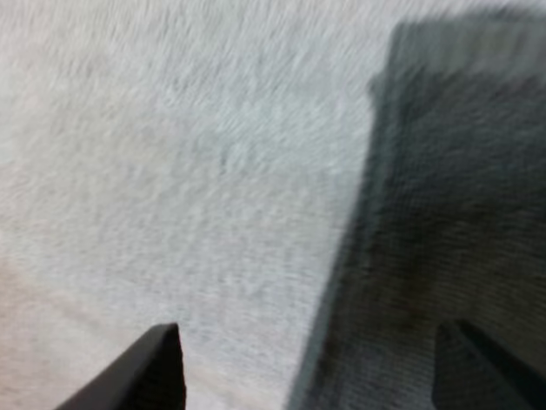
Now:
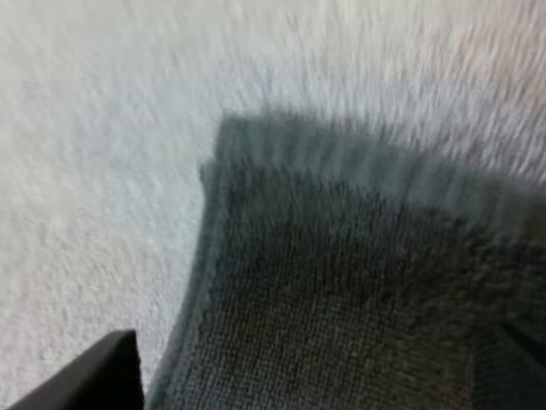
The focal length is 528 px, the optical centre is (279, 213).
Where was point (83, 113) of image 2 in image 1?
[242, 37]
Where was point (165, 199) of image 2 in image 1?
[330, 119]
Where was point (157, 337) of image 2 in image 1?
[325, 261]
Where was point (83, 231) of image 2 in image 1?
[246, 157]
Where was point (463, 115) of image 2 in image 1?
out of view
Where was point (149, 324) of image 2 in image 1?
[316, 248]
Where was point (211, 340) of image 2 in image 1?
[384, 263]
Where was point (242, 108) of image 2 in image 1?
[415, 9]
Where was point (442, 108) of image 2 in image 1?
out of view
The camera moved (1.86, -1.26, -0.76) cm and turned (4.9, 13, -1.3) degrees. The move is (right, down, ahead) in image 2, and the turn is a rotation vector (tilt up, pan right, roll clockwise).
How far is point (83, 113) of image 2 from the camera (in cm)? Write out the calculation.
In image 1: (242, 37)
Lens distortion: small
Without the rotation = (242, 37) rotated by (-4.9, -13, 1.3) degrees = (124, 78)
Shift in x = 124 - 83 = 41 px
Pixels from centre = 124 - 279 = -155 px
Depth = (focal length · move right - pixels from centre · move ahead) / shift = (528 · 1.86 - (-155) · (-0.76)) / 41 = (982.08 - 117.8) / 41 = 864.28 / 41 = 21.1 cm
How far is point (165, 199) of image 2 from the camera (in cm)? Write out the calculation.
In image 1: (330, 119)
Lens distortion: small
Without the rotation = (330, 119) rotated by (-4.9, -13, 1.3) degrees = (211, 165)
Shift in x = 211 - 165 = 46 px
Pixels from centre = 211 - 279 = -68 px
Depth = (focal length · move right - pixels from centre · move ahead) / shift = (528 · 1.86 - (-68) · (-0.76)) / 46 = (982.08 - 51.68) / 46 = 930.4 / 46 = 20.2 cm
